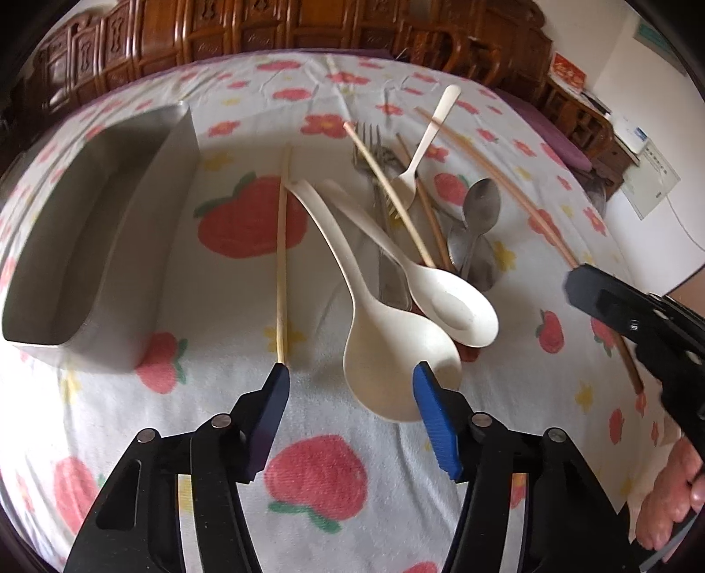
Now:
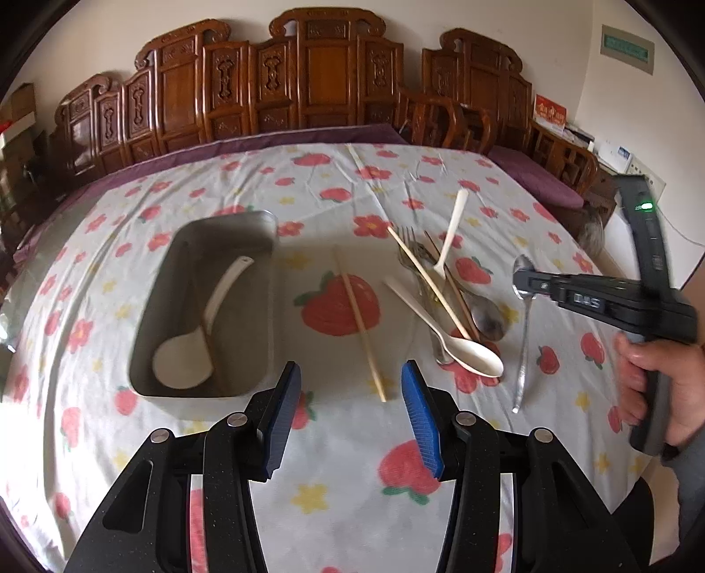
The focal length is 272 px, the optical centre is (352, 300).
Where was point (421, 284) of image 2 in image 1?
[376, 194]
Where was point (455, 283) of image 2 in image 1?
[428, 200]
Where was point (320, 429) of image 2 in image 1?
[188, 398]
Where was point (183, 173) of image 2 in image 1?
[139, 89]
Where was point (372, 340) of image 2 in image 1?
[289, 268]
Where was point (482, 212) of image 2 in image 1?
[478, 133]
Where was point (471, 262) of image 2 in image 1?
[457, 181]
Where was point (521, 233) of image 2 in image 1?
[525, 166]
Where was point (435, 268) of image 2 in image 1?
[402, 176]
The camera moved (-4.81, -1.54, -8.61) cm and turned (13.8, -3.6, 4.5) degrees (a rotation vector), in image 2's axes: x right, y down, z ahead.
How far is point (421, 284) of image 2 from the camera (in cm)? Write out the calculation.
Match in image 1: (376, 194)
Lens distortion: small
Without the rotation = (376, 194) rotated by (-13.8, 3.6, -4.5) degrees = (386, 262)
Disparity in x = 386 - 421 = -35 px
Pixels from centre = 386 - 352 = 34 px
Depth = (focal length × move right - pixels from centre × move ahead) / disparity = (272 × (-4.81) - 34 × (-8.61)) / (-35) = (-1308.32 - (-292.74)) / (-35) = -1015.58 / (-35) = 29.0 cm
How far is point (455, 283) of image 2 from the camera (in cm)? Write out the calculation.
Match in image 1: (428, 200)
Lens distortion: too large to triangulate
Depth by eye ≈ 28.6 cm
